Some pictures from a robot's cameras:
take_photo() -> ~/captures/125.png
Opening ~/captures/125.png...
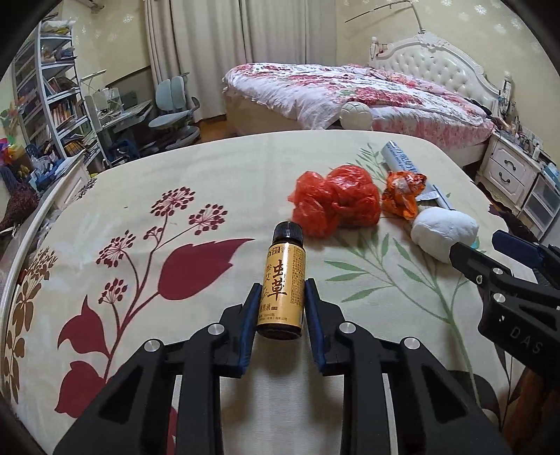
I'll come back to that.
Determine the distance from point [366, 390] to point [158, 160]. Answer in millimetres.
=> 405 mm.
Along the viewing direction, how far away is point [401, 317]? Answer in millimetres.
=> 121 mm.
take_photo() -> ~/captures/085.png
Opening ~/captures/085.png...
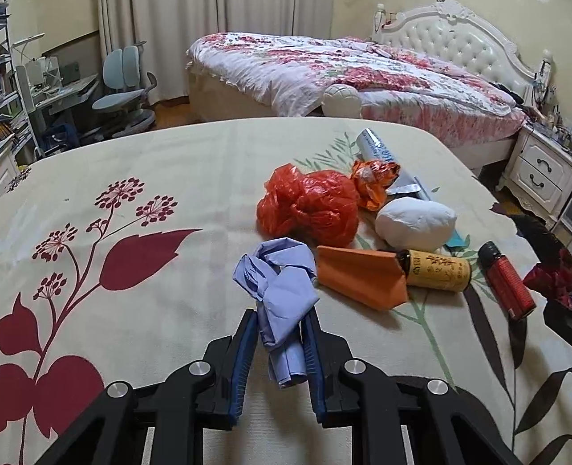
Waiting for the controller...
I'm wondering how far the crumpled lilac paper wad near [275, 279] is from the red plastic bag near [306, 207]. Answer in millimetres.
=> 75 mm.
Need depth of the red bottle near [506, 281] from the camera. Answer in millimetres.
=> 159 mm.
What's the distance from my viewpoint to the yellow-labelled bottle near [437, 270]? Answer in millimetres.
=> 158 mm.
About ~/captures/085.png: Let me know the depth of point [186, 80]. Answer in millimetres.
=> 2352 mm.
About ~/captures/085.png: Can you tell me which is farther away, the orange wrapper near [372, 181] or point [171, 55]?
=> Point [171, 55].
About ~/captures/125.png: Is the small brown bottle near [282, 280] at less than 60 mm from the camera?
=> No.
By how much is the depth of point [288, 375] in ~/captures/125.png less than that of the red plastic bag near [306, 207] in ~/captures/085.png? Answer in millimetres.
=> 77 mm.
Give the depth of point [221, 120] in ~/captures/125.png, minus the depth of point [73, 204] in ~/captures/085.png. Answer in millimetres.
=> 2189 mm.
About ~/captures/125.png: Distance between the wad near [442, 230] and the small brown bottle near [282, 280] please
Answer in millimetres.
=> 127 mm.
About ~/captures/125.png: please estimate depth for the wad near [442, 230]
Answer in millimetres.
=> 130 mm.
